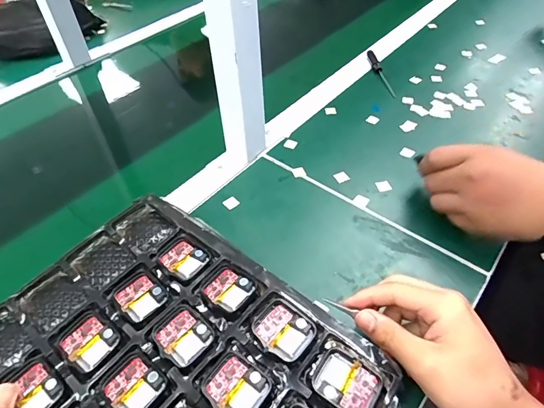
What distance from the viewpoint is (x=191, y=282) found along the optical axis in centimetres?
33.6

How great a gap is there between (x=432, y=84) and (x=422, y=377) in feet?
1.633

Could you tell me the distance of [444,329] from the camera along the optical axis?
291mm

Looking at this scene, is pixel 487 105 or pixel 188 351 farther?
pixel 487 105

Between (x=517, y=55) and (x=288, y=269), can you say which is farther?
(x=517, y=55)

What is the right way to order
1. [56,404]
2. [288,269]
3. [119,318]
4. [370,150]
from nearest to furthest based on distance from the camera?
[56,404]
[119,318]
[288,269]
[370,150]

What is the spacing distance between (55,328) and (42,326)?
0.042 feet

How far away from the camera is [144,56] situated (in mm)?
1203

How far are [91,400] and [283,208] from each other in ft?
0.883

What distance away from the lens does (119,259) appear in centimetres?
35.8

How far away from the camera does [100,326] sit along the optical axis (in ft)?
1.021

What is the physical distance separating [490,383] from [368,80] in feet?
1.627

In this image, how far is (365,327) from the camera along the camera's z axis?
31.7 cm

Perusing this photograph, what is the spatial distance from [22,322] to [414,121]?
52.8 centimetres

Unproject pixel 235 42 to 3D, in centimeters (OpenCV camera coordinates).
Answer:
(-3.8, -16.6, 39.2)

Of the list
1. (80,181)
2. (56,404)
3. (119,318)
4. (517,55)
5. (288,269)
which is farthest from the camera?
(80,181)

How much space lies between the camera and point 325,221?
44.9cm

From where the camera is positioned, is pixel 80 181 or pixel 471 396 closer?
pixel 471 396

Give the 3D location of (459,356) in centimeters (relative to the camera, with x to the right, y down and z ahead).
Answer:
(13.1, 10.6, 28.3)

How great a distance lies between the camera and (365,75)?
0.656 meters

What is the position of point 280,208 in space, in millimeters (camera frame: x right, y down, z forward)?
(9, 5, 464)

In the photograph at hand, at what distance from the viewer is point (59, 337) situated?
0.995 ft

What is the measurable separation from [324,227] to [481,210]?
15.7 cm
